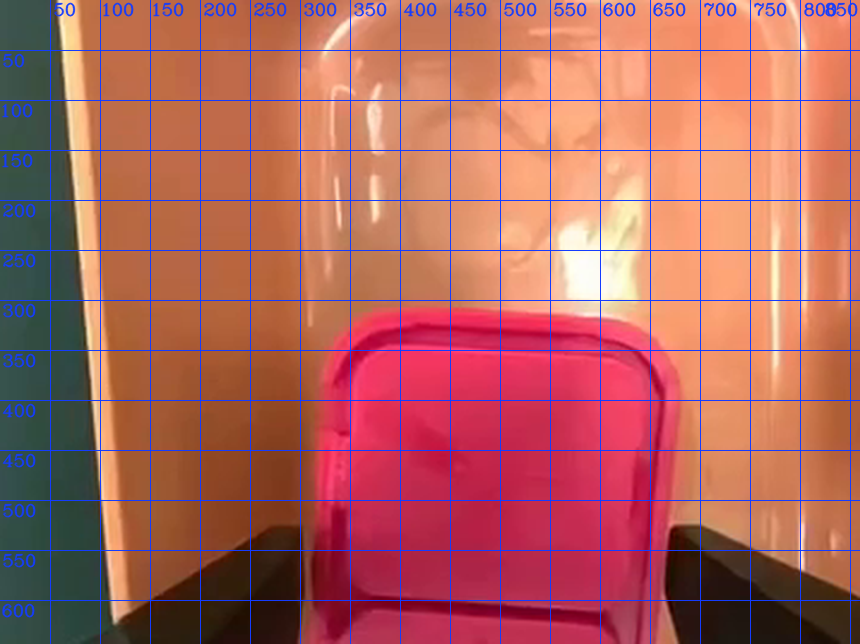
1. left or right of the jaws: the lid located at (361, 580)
left
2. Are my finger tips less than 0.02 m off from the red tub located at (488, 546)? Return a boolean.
True
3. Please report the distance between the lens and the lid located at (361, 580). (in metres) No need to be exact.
0.10
